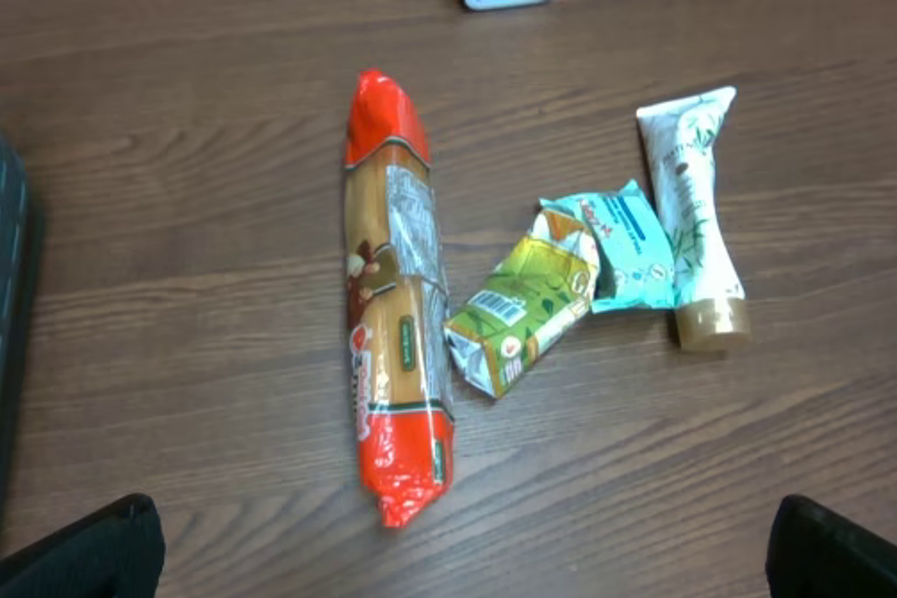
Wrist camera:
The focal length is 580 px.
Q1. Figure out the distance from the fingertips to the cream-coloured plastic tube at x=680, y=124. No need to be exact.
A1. About 42 cm.

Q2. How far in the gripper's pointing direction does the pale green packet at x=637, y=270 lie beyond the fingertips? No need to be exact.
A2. About 29 cm.

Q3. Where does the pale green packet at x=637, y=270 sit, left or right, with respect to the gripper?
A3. Right.

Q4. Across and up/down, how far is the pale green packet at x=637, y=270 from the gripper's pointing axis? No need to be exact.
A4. Right 12 cm, then down 7 cm.

